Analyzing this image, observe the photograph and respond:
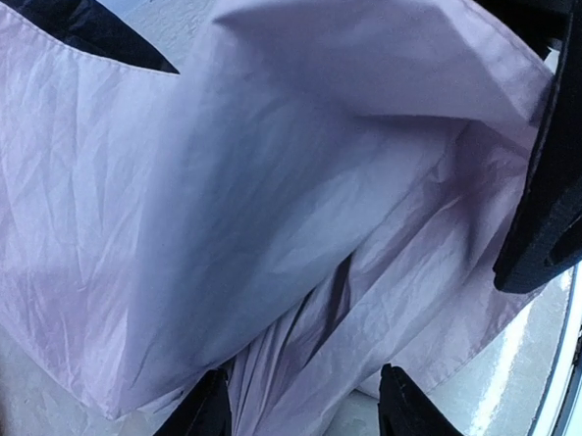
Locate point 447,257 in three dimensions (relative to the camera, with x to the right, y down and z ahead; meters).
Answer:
(0.078, 0.020, 0.160)

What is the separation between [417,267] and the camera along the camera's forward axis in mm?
162

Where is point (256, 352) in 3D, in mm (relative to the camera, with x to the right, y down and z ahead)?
(-17, 65, 160)

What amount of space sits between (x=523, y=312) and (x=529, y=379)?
35 mm

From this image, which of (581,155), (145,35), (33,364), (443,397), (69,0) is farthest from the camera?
(145,35)

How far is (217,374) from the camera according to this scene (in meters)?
0.089

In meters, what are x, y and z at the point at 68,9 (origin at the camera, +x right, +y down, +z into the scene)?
(-0.097, -0.090, 0.109)

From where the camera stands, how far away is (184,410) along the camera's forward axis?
0.232 ft

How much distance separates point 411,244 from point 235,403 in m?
0.119

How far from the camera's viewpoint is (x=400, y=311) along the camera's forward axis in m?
0.156

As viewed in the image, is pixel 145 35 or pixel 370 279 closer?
pixel 370 279

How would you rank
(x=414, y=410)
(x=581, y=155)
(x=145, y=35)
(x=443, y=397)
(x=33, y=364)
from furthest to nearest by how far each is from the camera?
1. (x=145, y=35)
2. (x=33, y=364)
3. (x=443, y=397)
4. (x=414, y=410)
5. (x=581, y=155)

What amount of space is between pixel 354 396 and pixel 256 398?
0.048m

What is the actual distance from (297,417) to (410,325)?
0.228 feet

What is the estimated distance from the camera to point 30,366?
0.192 m

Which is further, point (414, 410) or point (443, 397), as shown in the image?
point (443, 397)

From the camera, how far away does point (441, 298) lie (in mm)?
157

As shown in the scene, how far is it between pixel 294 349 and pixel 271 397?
0.089ft

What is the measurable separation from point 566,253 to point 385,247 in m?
0.105

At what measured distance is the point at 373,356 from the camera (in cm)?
15.2

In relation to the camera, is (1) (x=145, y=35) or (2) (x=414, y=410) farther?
(1) (x=145, y=35)

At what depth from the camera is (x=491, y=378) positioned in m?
0.133

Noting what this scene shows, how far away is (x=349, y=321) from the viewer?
15.9 cm
